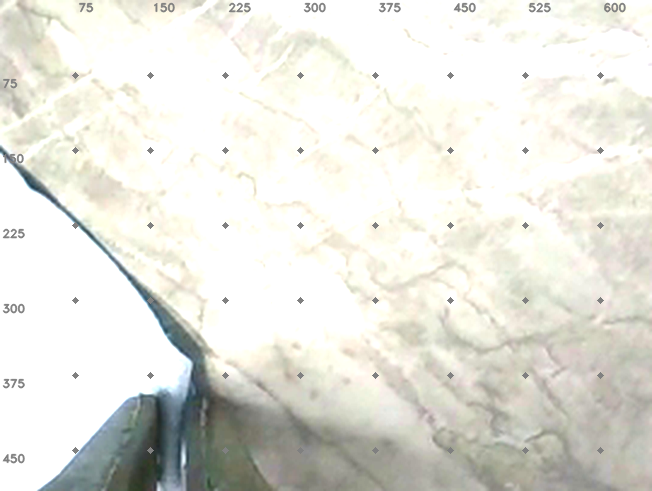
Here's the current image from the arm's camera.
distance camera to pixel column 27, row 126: 139 mm
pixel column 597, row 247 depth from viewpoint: 108 mm
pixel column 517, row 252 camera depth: 113 mm
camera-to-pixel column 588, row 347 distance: 114 mm
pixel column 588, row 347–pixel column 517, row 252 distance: 14 mm
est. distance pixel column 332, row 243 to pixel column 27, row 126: 51 mm
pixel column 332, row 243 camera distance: 124 mm
